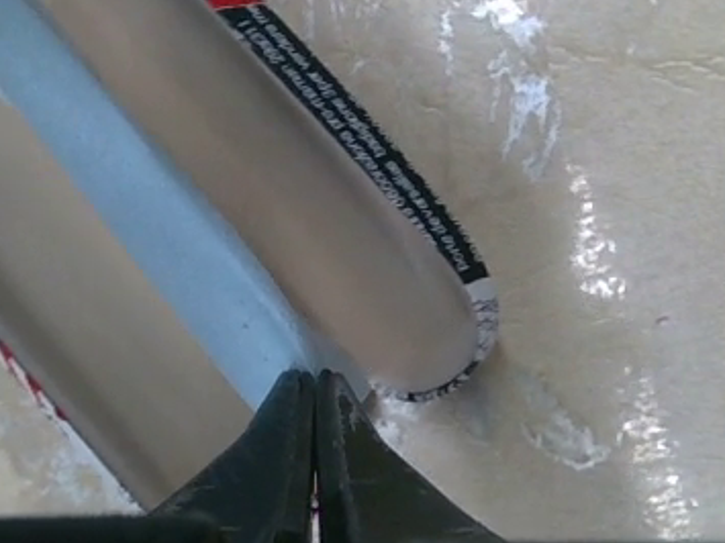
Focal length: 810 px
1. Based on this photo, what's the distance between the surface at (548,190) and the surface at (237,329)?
3.5 in
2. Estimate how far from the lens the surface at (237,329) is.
6.0 in
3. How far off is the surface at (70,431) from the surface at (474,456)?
4.0 in
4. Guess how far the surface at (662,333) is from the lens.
7.8 in
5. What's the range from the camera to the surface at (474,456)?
8.3 in
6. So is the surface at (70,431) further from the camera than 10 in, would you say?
no
